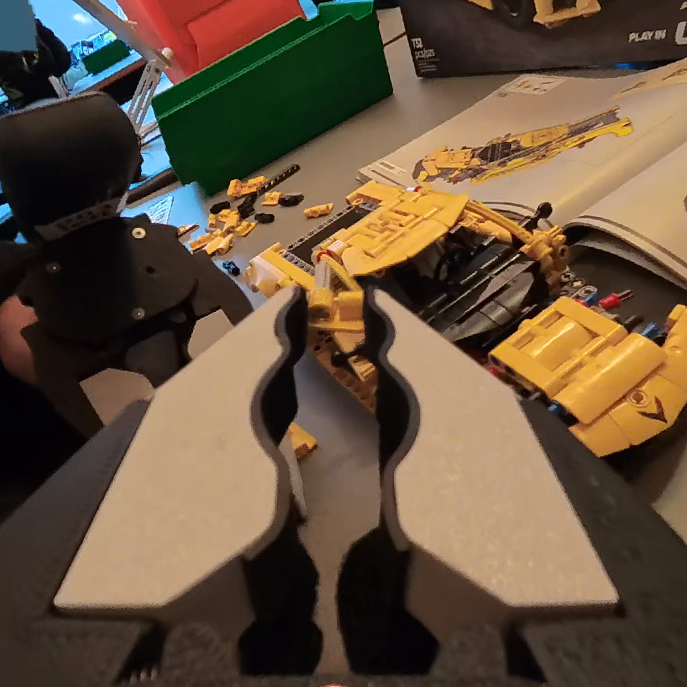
[request] I'm trying to tell which is farther from the camera, pixel x=608, y=306 or pixel x=301, y=183.
[reply] pixel x=301, y=183
[request] I'm trying to tell which is farther from the camera, pixel x=561, y=257 or pixel x=50, y=513.
[reply] pixel x=561, y=257
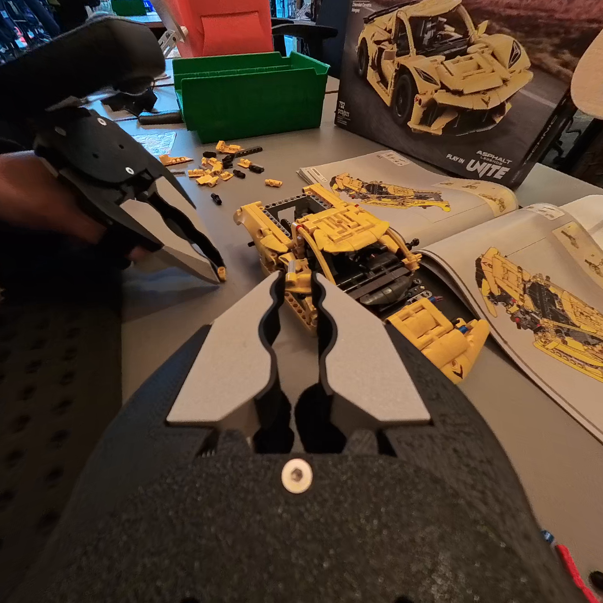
[request] I'm trying to tell which is farther from the camera, the grey desk at pixel x=169, y=310 or pixel x=309, y=555.
[reply] the grey desk at pixel x=169, y=310
[request] I'm trying to tell which is farther from the camera, the half-built yellow car at pixel x=326, y=248 or the green bin at pixel x=251, y=101.
[reply] the green bin
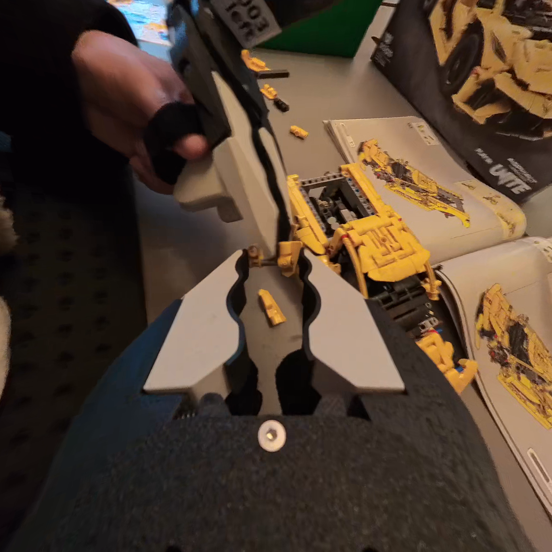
[request] I'm trying to tell which is farther from the camera, the yellow model at pixel x=379, y=247 or the desk at pixel x=322, y=98.
[reply] the desk
[request] I'm trying to tell which is farther from the camera, pixel x=84, y=108 or the open instruction booklet at pixel x=418, y=179.
[reply] the open instruction booklet at pixel x=418, y=179
